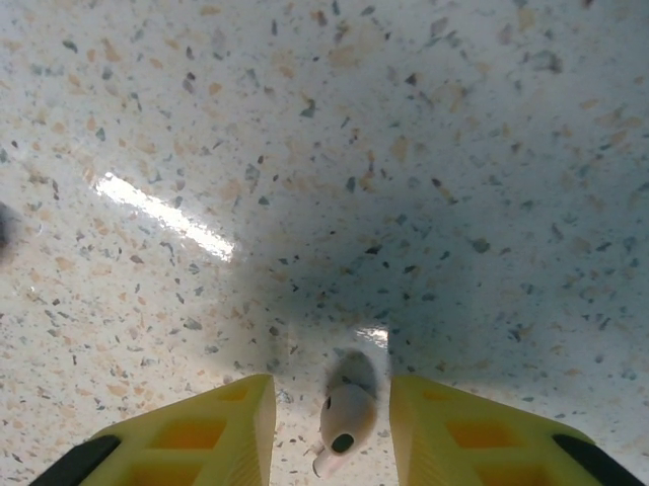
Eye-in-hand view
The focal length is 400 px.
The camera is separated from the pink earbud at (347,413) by 9.1 cm.
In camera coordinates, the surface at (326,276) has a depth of 9.1 cm.
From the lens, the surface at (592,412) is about 9.8 cm away.
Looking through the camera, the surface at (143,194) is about 8.7 cm away.
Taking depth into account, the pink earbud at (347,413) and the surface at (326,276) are 3.2 cm apart.
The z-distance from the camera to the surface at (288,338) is 9.7 cm.
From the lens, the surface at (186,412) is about 7.2 cm away.
